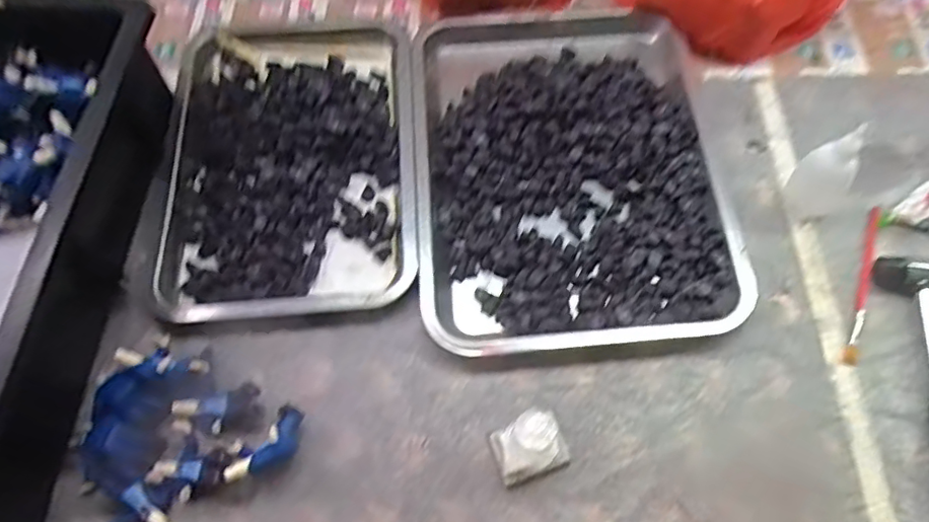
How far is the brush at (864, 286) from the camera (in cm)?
47.7
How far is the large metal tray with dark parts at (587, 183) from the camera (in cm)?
50.9
